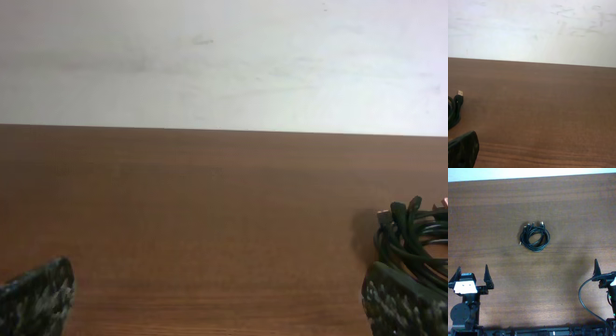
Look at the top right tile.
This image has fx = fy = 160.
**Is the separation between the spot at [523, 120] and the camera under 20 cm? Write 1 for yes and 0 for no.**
0

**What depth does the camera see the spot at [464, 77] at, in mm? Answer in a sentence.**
In this image, the depth of the spot at [464, 77] is roughly 549 mm.

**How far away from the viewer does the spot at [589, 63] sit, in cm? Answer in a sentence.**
Relative to the camera, the spot at [589, 63] sits at a depth of 60.2 cm.

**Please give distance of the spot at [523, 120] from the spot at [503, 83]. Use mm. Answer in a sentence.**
A straight line from the spot at [523, 120] to the spot at [503, 83] would be 180 mm long.

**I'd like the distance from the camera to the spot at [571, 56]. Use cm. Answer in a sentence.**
The distance between the lens and the spot at [571, 56] is 59.9 cm.

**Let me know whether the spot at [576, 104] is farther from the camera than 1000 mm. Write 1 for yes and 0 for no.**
0

